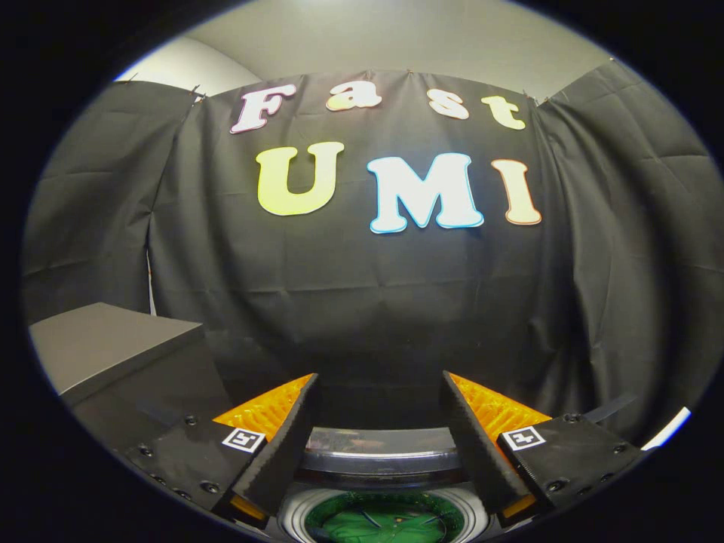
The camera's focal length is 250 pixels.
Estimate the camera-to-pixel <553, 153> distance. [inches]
Somewhere near 28in.

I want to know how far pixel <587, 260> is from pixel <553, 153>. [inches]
Just about 23in.

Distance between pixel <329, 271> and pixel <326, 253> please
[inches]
They're about 3in apart.

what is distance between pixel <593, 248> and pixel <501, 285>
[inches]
Just about 15in.

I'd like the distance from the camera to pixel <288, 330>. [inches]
30in from the camera.

